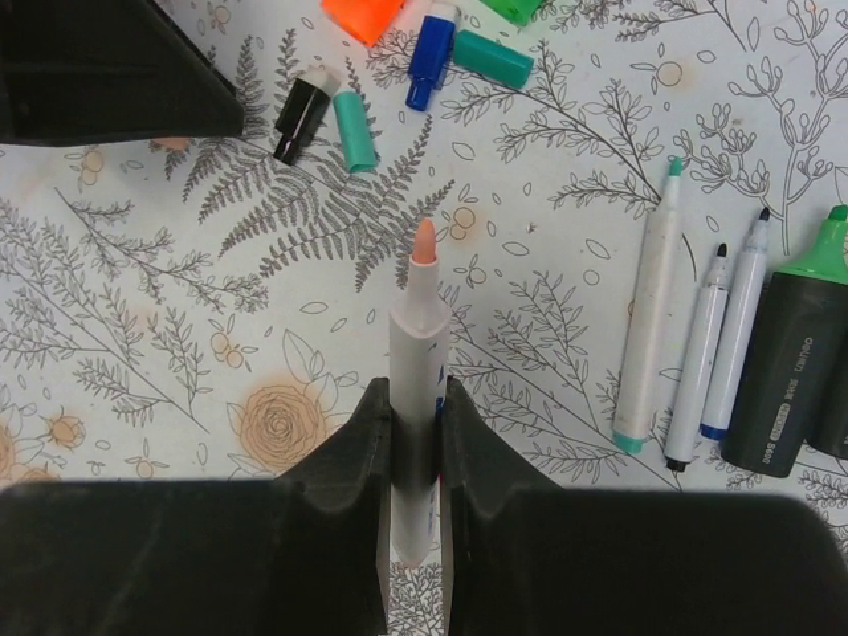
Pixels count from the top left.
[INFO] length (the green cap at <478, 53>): 3.0 centimeters
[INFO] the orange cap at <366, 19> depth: 20.2 centimeters
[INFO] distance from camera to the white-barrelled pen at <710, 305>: 19.2 centimeters
